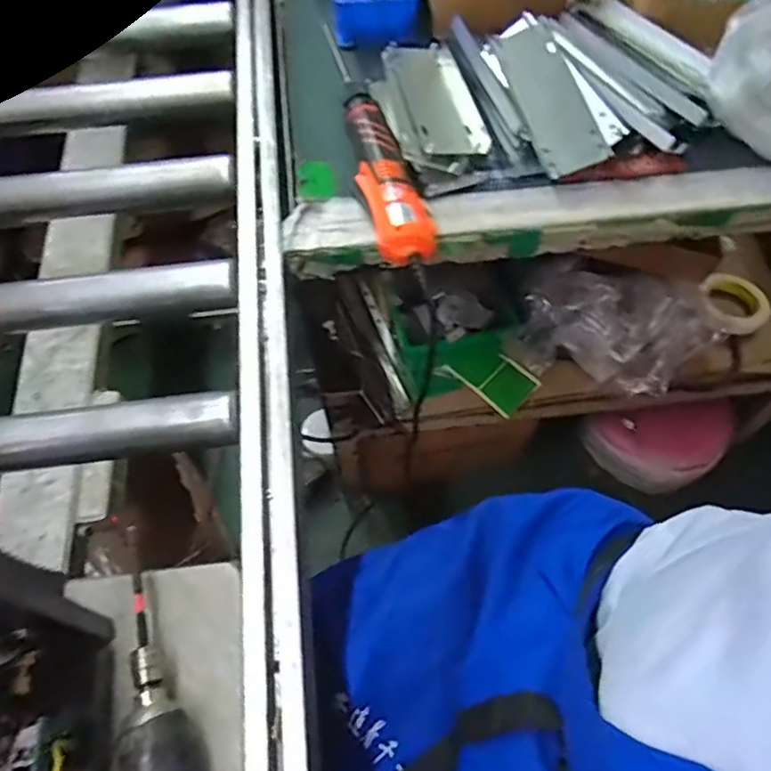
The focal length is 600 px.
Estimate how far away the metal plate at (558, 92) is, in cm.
59.3
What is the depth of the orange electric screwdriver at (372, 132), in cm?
58.1
